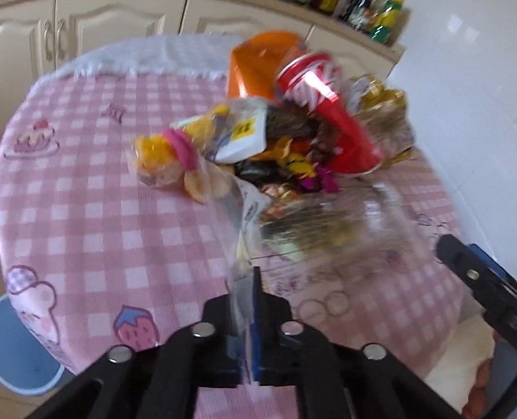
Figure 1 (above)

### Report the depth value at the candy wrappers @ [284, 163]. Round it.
~19 cm

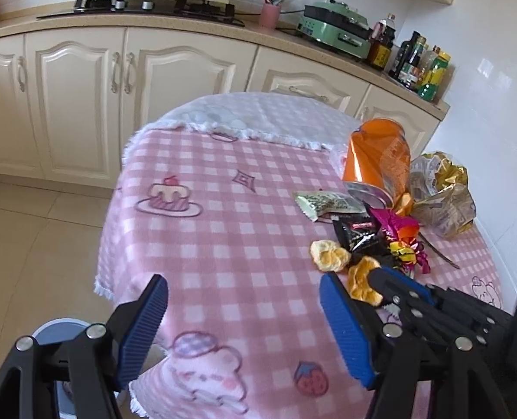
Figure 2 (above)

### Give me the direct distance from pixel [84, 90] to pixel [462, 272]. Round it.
~107 cm

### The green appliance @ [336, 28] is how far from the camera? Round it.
~76 cm

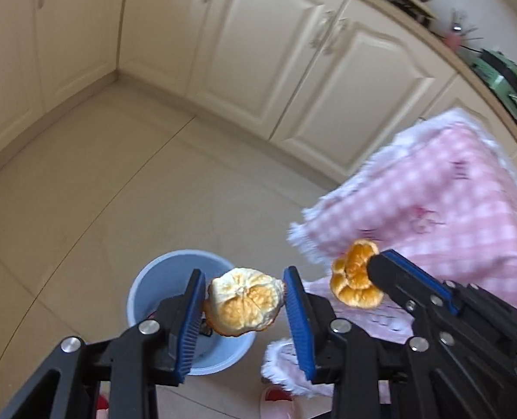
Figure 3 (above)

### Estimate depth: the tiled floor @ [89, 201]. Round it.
~74 cm

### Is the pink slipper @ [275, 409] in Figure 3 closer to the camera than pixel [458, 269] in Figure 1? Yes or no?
no

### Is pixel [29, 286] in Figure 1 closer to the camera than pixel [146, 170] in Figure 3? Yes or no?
yes

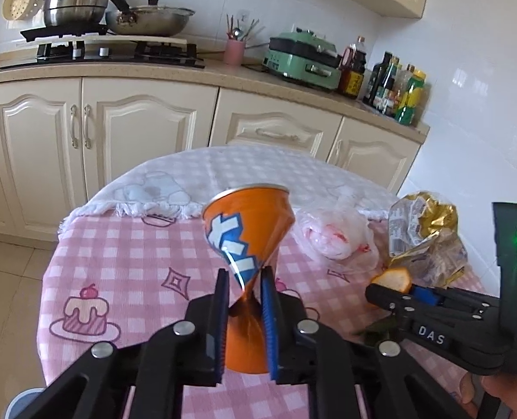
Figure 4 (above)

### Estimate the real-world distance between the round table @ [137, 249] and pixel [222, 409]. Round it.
~15 cm

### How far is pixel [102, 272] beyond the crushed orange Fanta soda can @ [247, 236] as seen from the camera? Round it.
~6 cm

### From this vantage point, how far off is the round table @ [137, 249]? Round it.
~22 cm

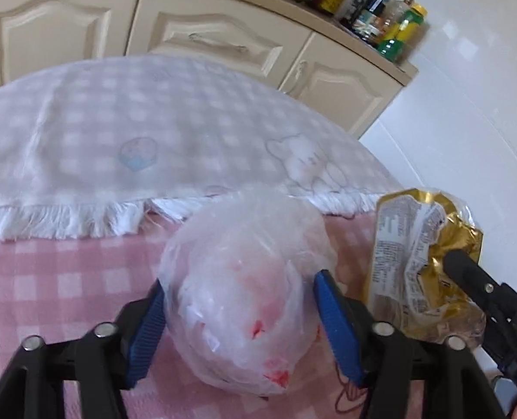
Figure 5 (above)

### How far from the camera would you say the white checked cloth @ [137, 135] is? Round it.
~16 cm

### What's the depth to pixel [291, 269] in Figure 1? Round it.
~17 cm

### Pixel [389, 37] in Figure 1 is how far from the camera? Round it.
~83 cm

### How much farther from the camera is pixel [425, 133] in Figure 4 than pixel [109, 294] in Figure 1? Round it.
78 cm

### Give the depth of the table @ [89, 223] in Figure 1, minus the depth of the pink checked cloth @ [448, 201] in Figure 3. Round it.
-10 cm

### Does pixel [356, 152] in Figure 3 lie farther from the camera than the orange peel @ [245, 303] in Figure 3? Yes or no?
yes

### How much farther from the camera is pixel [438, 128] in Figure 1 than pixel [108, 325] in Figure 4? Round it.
59 cm

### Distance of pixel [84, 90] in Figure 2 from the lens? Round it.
~69 cm

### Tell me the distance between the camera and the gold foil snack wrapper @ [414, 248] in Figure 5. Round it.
~15 cm

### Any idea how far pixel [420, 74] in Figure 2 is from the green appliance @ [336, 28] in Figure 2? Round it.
~42 cm

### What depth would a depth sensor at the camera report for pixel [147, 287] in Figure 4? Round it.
~19 cm

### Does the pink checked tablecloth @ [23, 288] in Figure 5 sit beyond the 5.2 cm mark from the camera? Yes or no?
yes

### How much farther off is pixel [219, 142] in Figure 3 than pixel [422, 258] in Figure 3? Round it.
~85 cm

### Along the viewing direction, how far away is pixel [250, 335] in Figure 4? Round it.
~11 cm

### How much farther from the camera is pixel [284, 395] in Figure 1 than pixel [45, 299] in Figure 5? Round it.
3 cm

